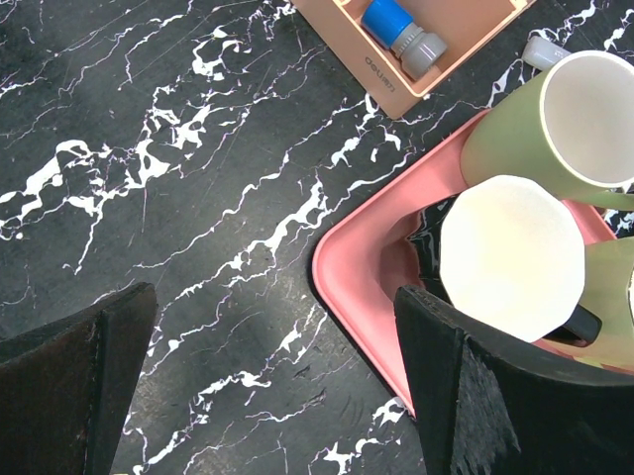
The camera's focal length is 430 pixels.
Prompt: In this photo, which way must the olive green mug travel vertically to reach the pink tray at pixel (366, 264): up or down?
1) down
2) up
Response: 1

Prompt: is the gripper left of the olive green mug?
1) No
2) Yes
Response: 2

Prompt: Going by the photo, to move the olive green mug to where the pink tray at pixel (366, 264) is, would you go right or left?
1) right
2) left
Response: 2

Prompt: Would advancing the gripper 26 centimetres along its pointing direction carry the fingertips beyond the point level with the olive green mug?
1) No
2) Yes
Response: 2

